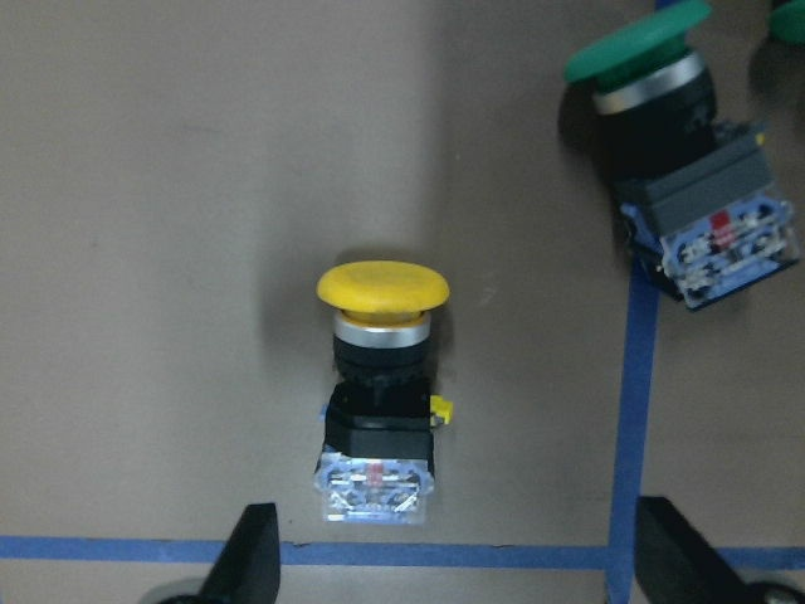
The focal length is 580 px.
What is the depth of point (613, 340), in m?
0.20
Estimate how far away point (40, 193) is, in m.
0.19
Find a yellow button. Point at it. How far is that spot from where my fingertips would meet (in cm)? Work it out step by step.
Where the fingertips would meet: at (451, 513), depth: about 16.0 cm
Yellow button: at (381, 290), depth: about 16.3 cm
Forward = object depth - fingertip depth = 16.3 - 16.0 = 0.3 cm
Right of the fingertips: about -1.9 cm
Down from the fingertips: about -6.1 cm
Distance = sqrt(forward^2 + right^2 + down^2) = sqrt(0.3^2 + (-1.9)^2 + (-6.1)^2) = 6.4 cm
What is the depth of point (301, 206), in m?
0.19
